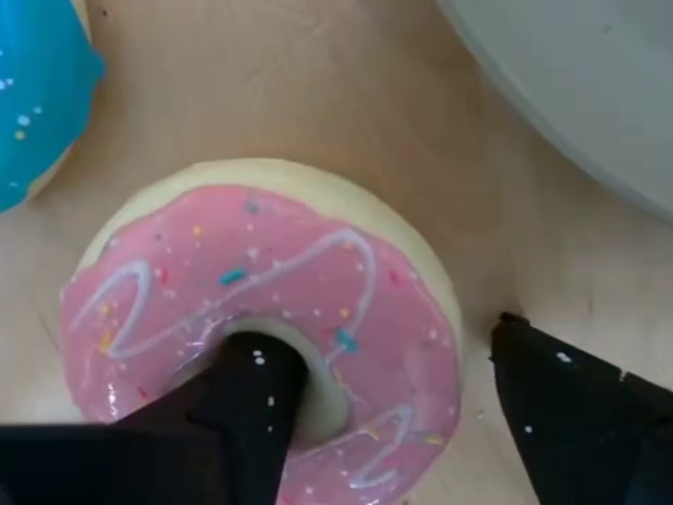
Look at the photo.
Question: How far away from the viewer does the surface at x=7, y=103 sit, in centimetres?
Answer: 7.4 cm.

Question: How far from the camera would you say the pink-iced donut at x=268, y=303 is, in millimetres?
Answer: 82 mm.

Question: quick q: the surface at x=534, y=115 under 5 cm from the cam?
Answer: No.

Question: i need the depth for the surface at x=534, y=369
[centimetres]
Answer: 8.3 cm.

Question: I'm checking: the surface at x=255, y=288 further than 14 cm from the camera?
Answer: No.

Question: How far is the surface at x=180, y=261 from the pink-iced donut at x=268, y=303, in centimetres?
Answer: 1.7 cm.

